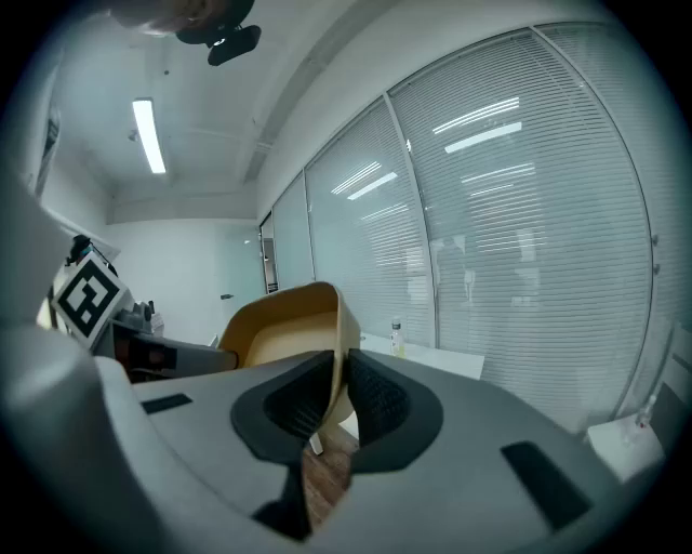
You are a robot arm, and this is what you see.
Give me the depth of the spot at (x=425, y=300). Measure in metres.
=> 0.822 m.
From this vantage point, how far off is the spot at (x=400, y=190), in metres?
=> 0.847 m.
How far is the spot at (x=465, y=355) to the spot at (x=428, y=288), in metres?
=> 0.380 m.
At what distance from the camera does the spot at (x=428, y=288) appear, in metres?
=> 0.777 m.
What distance is the spot at (x=227, y=189) from the camera at, in metres?
=> 2.675 m.
i need the depth for the spot at (x=465, y=355)
Measure in metres.
=> 0.633 m.
Depth estimate for the spot at (x=284, y=235), please. Measure in metres.
=> 2.061 m.
What is the Euclidean distance between the spot at (x=425, y=300) and the spot at (x=400, y=190), in metres?
=> 0.626 m.
